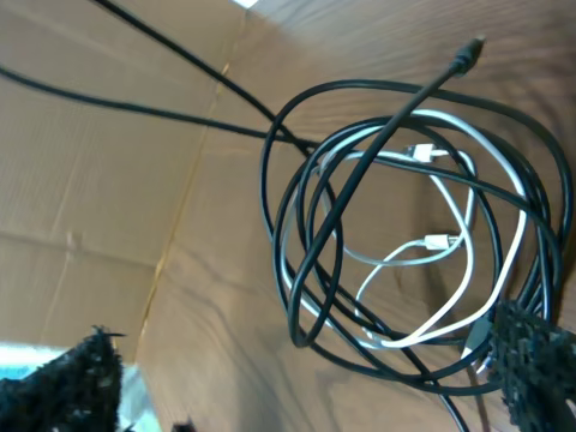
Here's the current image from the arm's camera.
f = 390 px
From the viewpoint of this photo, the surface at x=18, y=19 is 26.2 in away.
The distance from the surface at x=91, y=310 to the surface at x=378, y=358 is 26.7 in.
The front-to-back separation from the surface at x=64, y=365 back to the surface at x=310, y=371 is 10.4 in.
